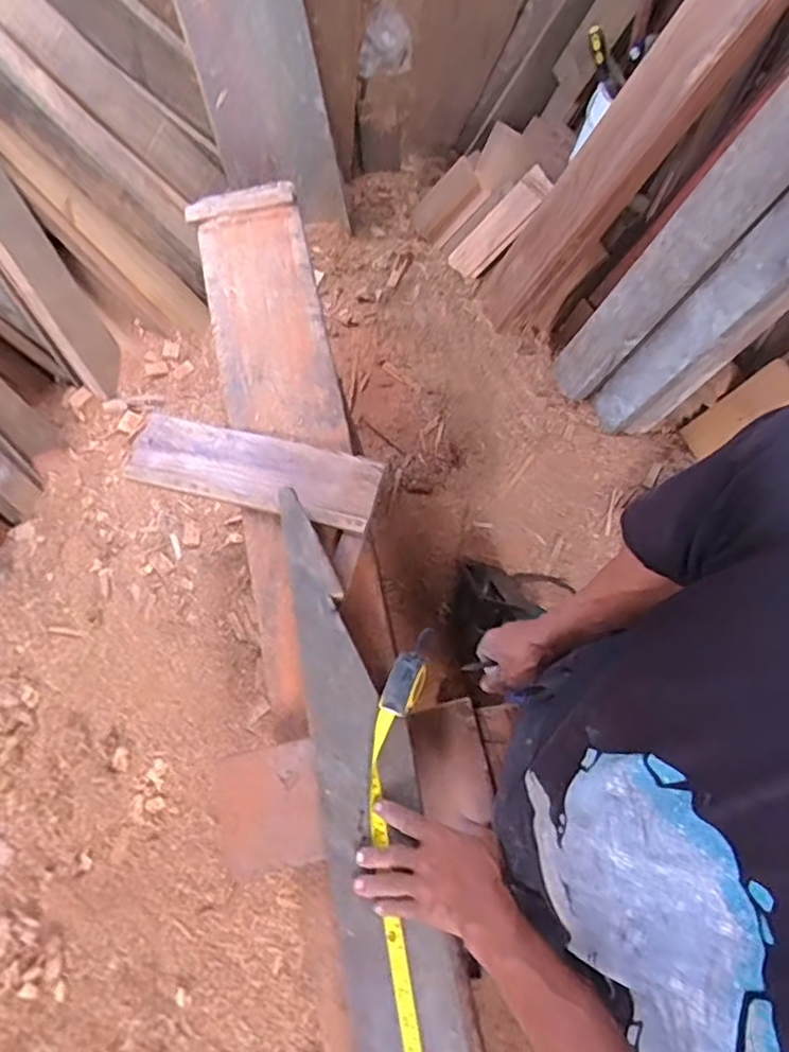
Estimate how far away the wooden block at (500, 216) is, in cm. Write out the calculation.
Opposite edges: (547, 177), (457, 273)
Physical size ~ 34.7 cm
Apparent size = sqrt((547 - 457)**2 + (273 - 177)**2) = 132 px
Focal length ~ 620 px
Distance = focal length * physical size / apparent size = 620 * 34.7 / 132 = 163.0 cm
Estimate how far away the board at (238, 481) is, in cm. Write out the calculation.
Opposite edges: (133, 441), (375, 499)
Physical size ~ 37.3 cm
Apparent size = sqrt((375 - 133)**2 + (499 - 441)**2) = 249 px
Distance = focal length * physical size / apparent size = 620 * 37.3 / 249 = 92.9 cm
